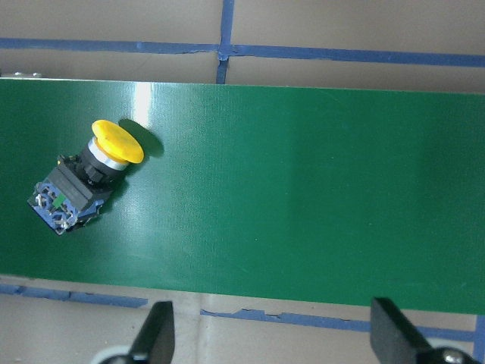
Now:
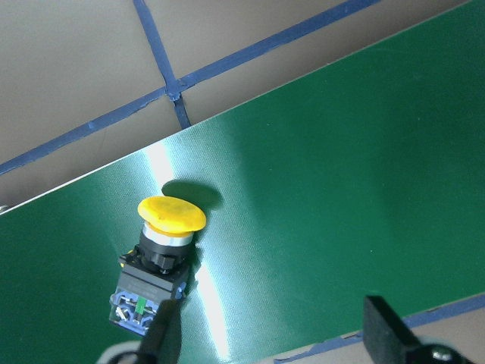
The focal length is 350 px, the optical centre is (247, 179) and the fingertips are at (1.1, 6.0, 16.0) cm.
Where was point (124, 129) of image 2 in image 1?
[166, 62]
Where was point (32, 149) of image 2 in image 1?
[75, 40]
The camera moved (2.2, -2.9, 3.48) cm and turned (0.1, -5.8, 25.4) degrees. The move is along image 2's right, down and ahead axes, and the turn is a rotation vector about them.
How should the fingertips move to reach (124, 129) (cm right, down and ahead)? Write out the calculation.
In image 1: (166, 62)
Lens distortion: small
Corrected for the turn = (166, 62) rotated by (-0.1, 5.8, -25.4) degrees = (161, 103)
Disparity in x = 161 − 124 = 37 px
Pixels from centre = 161 − 247 = -86 px
Depth = (focal length × move right − pixels from centre × move ahead) / disparity = (350 × 2.2 − (-86) × 3.48) / 37 = (770 − (-299.28)) / 37 = 1069.28 / 37 = 28.9 cm
Right of the camera = (x − centre x) × depth / focal length = (124 − 247) × 28.9 / 350 = -10.2 cm
Down from the camera = (y − centre y) × depth / focal length = (129 − 179) × 28.9 / 350 = -4.1 cm
From the fingertips = (right, down, depth) − fingertips = (-10.2, -4.1, 28.9) − (1.1, 6.0, 16.0) = (-11.3, -10.1, 12.9) cm
Would closing now pinch that exact spot? no
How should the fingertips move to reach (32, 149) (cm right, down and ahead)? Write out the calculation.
In image 1: (75, 40)
Lens distortion: small
Corrected for the turn = (75, 40) rotated by (-0.1, 5.8, -25.4) degrees = (76, 123)
Disparity in x = 76 − 32 = 44 px
Pixels from centre = 76 − 247 = -171 px
Depth = (focal length × move right − pixels from centre × move ahead) / disparity = (350 × 2.2 − (-171) × 3.48) / 44 = (770 − (-595.08)) / 44 = 1365.08 / 44 = 31.0 cm
Right of the camera = (x − centre x) × depth / focal length = (32 − 247) × 31.0 / 350 = -19.0 cm
Down from the camera = (y − centre y) × depth / focal length = (149 − 179) × 31.0 / 350 = -2.7 cm
From the fingertips = (right, down, depth) − fingertips = (-19.0, -2.7, 31.0) − (1.1, 6.0, 16.0) = (-20.1, -8.7, 15.0) cm
Would closing now pinch that exact spot? no
